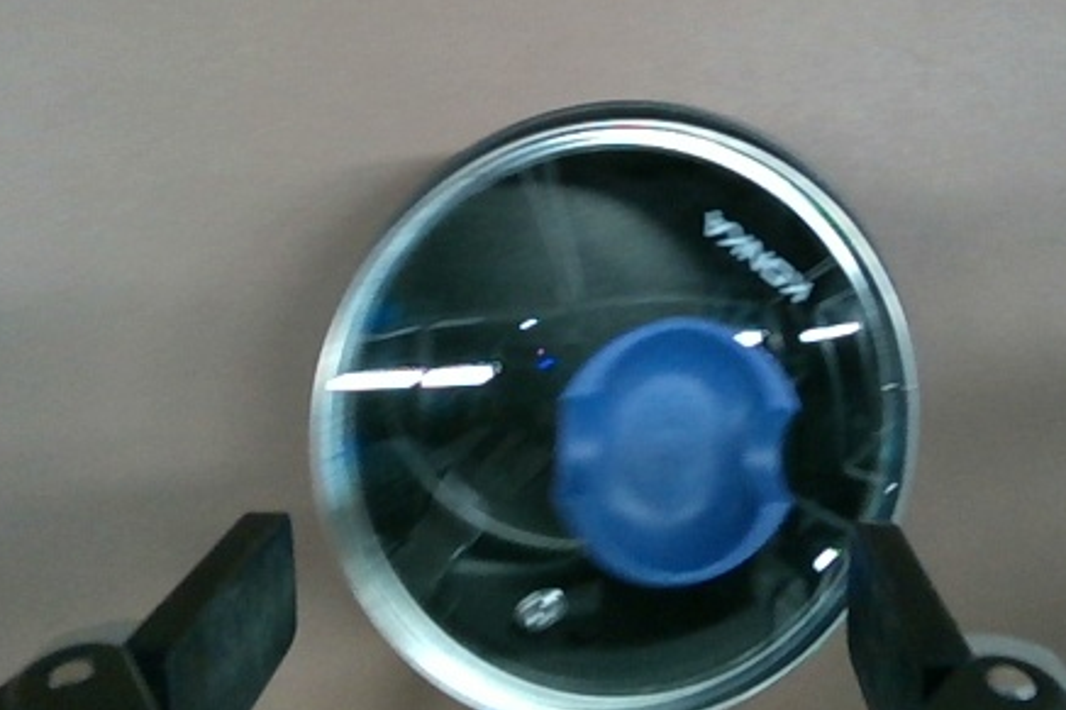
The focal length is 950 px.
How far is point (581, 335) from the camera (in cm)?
26.2
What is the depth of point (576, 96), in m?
0.345
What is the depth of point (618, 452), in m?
0.229
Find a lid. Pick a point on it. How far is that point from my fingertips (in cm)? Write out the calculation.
Where the fingertips would meet: pixel (572, 575), depth ≈ 16.4 cm
Lid: pixel (611, 267), depth ≈ 26.4 cm
Ahead = object depth - fingertip depth = 26.4 - 16.4 = 10.0 cm
Right of the fingertips ≈ 0.4 cm
Down from the fingertips ≈ -4.9 cm
Straight-line distance = √(ahead² + right² + down²) = √(10.0² + 0.4² + (-4.9)²) = 11.1 cm
